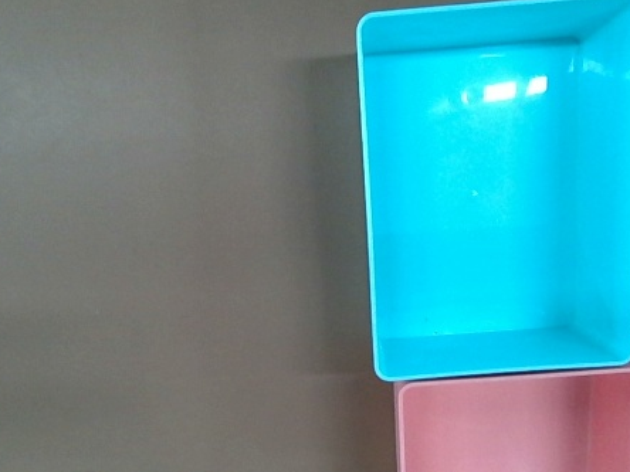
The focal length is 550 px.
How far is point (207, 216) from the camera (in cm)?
58.1
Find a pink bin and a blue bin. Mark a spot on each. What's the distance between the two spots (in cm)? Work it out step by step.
Pink bin: pixel (544, 455), depth ≈ 62.0 cm
Blue bin: pixel (503, 108), depth ≈ 55.3 cm
Difference across the image ≈ 37.9 cm
Depth difference = 62.0 − 55.3 = 6.7 cm
Total distance = √(difference across the image² + depth difference²) = √(37.9² + 6.7²) = 38.5 cm
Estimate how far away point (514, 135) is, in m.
0.557
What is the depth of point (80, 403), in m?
0.624
